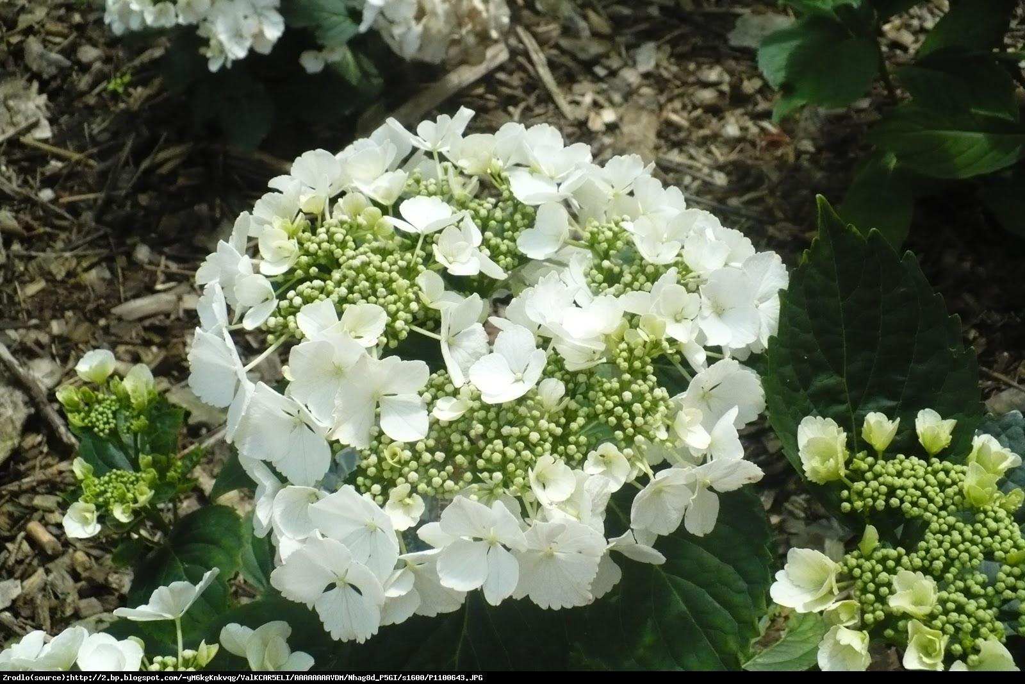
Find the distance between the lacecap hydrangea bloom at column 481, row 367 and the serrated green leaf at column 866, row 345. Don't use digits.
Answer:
Thirteen centimetres
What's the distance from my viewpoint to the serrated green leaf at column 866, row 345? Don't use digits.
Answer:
Thirty-nine centimetres
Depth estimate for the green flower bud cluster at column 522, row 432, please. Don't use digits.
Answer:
Thirty-five centimetres
